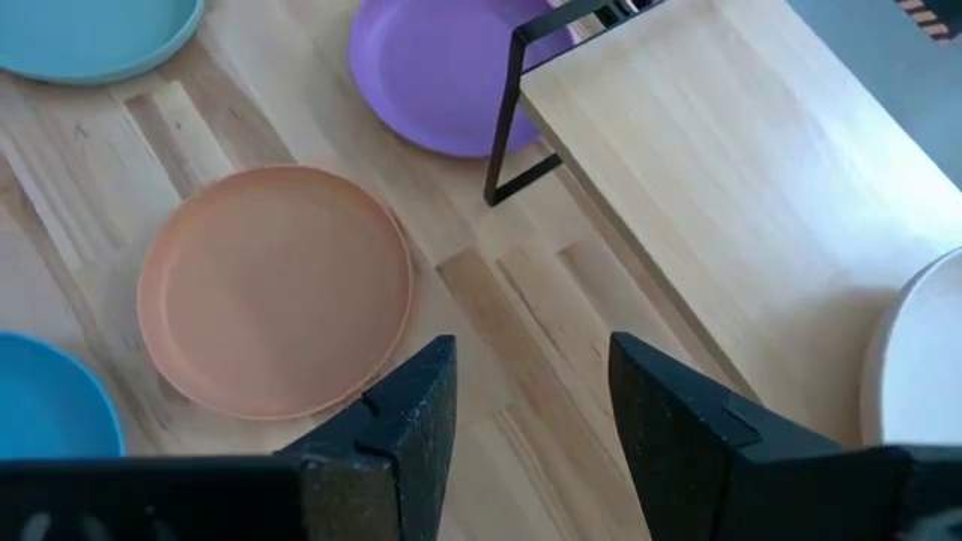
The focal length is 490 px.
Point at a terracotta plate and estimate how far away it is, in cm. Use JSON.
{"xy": [275, 286], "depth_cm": 36.3}
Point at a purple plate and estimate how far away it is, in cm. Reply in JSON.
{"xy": [429, 44], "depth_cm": 44.1}
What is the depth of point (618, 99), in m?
0.28
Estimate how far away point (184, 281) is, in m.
0.35
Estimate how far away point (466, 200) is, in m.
0.41
